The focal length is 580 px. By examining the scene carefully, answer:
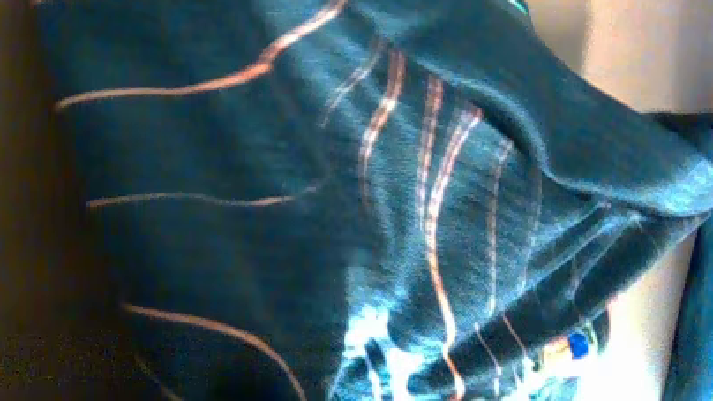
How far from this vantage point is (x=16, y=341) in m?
0.066

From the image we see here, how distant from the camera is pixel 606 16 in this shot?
209mm

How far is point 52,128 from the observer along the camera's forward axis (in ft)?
0.210

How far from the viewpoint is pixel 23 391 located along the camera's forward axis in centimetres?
6.7

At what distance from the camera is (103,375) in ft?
0.250

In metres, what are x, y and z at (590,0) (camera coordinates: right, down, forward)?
(0.072, -0.063, 0.192)

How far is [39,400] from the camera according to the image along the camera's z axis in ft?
0.227

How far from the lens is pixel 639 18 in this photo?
243 mm

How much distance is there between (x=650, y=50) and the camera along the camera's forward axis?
265mm

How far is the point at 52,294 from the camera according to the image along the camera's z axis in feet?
0.224
